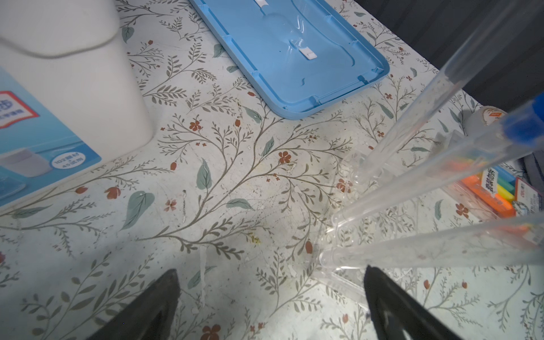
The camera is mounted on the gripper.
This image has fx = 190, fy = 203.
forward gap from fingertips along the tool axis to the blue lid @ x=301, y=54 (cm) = 28.8
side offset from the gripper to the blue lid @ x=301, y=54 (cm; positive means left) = -5.0
